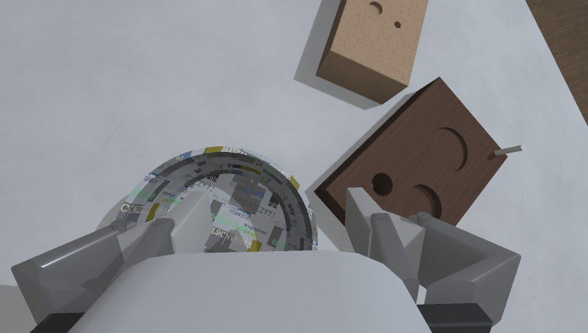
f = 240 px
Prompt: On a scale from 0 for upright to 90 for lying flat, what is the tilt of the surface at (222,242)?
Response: 90 deg

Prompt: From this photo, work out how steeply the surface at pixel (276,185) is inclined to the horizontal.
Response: 81 deg

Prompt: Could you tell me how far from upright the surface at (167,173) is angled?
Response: 5 deg

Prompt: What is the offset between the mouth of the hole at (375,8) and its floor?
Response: 0.4 cm

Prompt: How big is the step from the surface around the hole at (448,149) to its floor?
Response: 0.3 cm

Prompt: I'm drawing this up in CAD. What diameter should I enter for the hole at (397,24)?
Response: 0.7 cm

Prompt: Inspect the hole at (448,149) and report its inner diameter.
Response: 4.2 cm

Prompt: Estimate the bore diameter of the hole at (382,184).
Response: 2.0 cm

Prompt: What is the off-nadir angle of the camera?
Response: 16 deg

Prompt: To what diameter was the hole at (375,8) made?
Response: 1.4 cm

